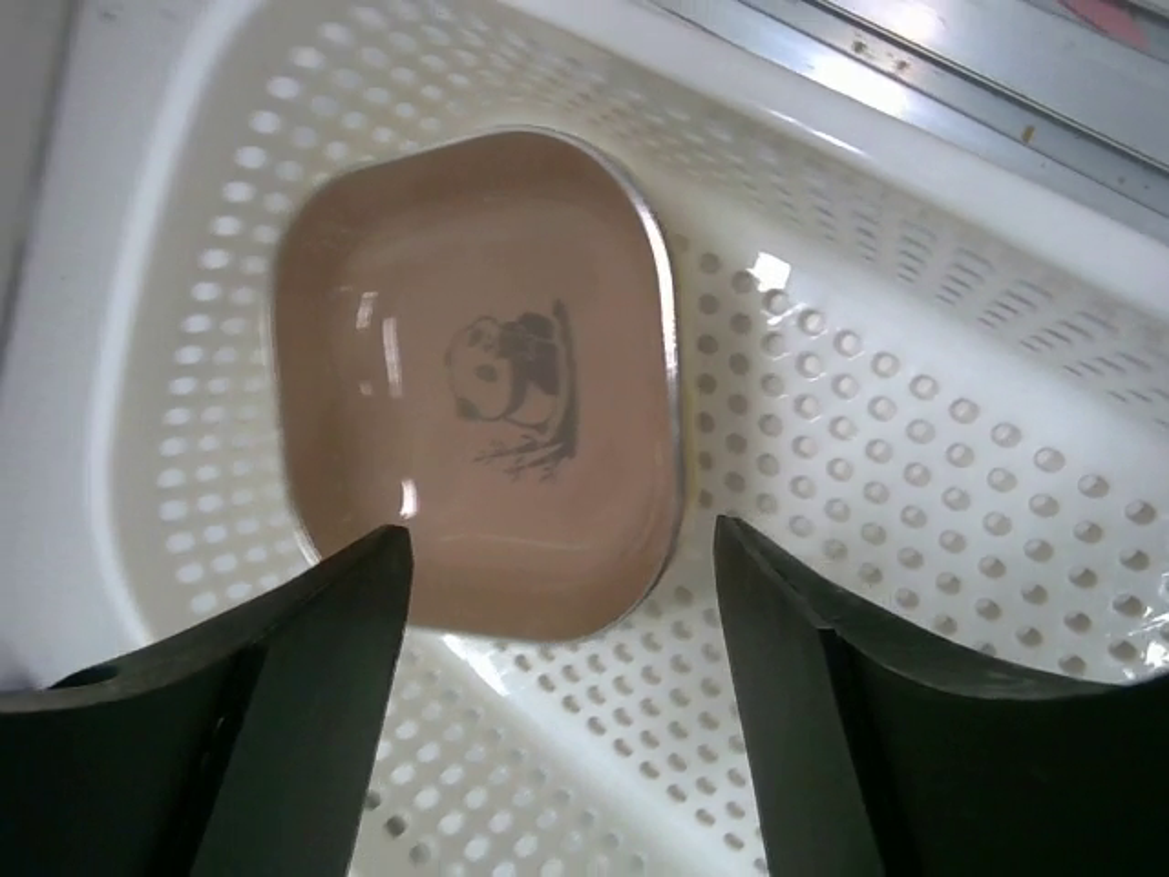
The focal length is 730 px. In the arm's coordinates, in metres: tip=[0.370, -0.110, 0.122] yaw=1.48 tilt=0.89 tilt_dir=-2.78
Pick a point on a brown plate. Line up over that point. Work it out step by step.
Brown plate: pixel (472, 309)
Going straight down, the gripper lands at: (707, 478)
Error right in the image ≈ -0.072 m
Error up in the image ≈ 0.055 m
Image right, in the arm's axes = (cos(yaw), sin(yaw)) = (cos(1.48), sin(1.48)) = (0.091, 0.996)
Image up, in the arm's axes = (-sin(yaw), cos(yaw)) = (-0.996, 0.091)
Move = error right · image right + error up · image up = -0.072 · (0.091, 0.996) + 0.055 · (-0.996, 0.091) = (-0.061, -0.067) m
Goal = tip + move = (0.370, -0.110) + (-0.061, -0.067) = (0.309, -0.177) m
Distance to move = √((-0.061)² + (-0.067)²) = 0.091 m
Already lined up (within 0.02 m)? 0.091 ≥ 0.02, so no
